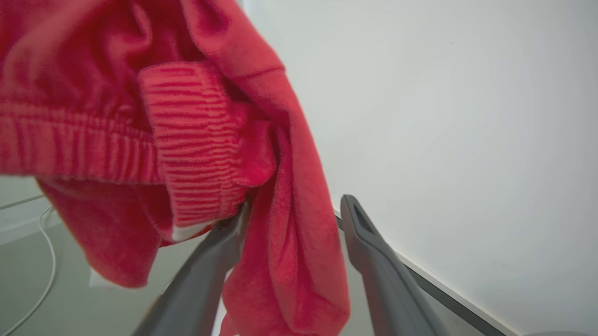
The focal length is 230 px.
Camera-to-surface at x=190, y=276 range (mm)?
69 millimeters

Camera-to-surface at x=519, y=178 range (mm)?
382 millimeters

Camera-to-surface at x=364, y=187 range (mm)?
590 millimeters

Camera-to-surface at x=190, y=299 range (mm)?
63 millimeters

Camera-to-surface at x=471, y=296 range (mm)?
458 millimeters

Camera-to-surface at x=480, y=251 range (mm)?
443 millimeters

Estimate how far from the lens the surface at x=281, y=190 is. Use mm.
100 millimeters

